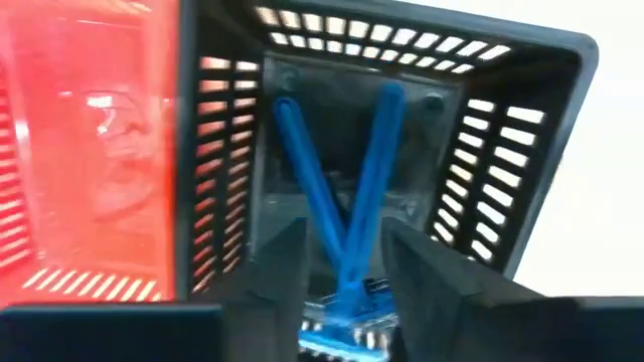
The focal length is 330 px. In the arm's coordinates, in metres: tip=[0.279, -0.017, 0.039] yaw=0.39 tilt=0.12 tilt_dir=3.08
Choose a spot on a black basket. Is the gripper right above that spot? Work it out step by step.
Black basket: at (523, 191)
Where the gripper would land: (353, 196)
Gap right in the image ≈ 0.053 m
Gap up in the image ≈ 0.017 m
Image right, in the arm's axes = (cos(yaw), sin(yaw)) = (cos(0.39), sin(0.39)) = (0.925, 0.380)
Image up, in the arm's axes = (-sin(yaw), cos(yaw)) = (-0.380, 0.925)
Move = gap right · image right + gap up · image up = 0.053 · (0.925, 0.380) + 0.017 · (-0.380, 0.925) = (0.043, 0.036) m
New position = tip + move = (0.279, -0.017) + (0.043, 0.036) = (0.322, 0.019) m
Length of the move = √(0.043² + 0.036²) = 0.056 m
Lined up (within 0.02 m)? 0.056 ≥ 0.02, so no
